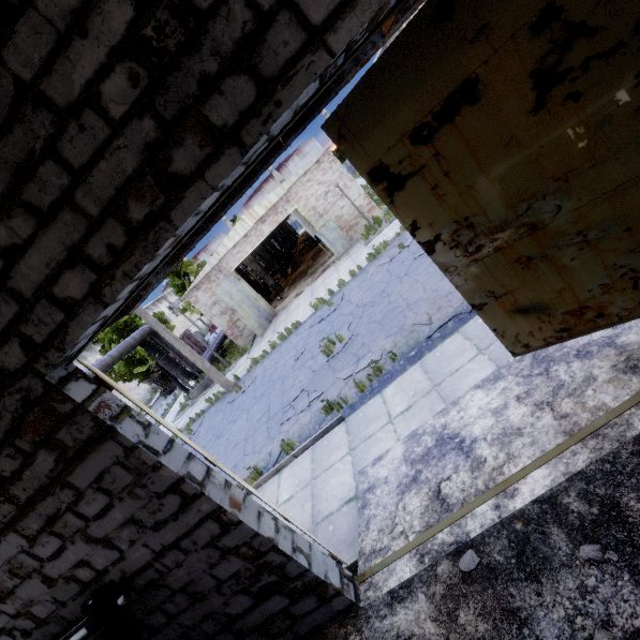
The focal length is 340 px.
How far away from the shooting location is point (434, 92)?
316 centimetres

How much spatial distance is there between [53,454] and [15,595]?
198cm

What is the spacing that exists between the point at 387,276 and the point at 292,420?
19.9 feet

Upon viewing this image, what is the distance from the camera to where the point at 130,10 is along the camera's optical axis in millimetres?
1957

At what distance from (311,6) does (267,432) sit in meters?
9.62

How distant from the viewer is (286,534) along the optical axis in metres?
3.66

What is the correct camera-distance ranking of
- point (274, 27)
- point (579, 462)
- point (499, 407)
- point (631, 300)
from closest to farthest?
point (274, 27)
point (579, 462)
point (631, 300)
point (499, 407)

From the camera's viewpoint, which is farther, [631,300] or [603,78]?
[631,300]

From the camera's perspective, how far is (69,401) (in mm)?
2834

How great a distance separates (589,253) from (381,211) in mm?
17807

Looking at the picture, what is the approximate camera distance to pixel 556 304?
4036 mm

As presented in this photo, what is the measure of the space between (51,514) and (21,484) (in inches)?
15.9

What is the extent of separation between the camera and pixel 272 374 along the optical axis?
13.7 m

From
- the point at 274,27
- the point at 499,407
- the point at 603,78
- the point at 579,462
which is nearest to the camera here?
the point at 274,27

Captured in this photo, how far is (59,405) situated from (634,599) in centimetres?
451

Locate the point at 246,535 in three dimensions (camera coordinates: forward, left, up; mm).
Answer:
(3391, 724, -2102)

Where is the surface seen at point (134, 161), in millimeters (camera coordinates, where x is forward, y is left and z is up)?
(2232, 1226, 1051)

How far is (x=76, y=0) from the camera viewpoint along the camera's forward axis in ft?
6.35

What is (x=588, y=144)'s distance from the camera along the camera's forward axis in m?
3.02

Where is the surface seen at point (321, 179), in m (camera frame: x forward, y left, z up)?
(19.69, -0.06, 8.15)

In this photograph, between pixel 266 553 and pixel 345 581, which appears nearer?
pixel 266 553

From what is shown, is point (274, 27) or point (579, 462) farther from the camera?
point (579, 462)

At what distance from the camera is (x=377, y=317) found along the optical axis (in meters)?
10.2
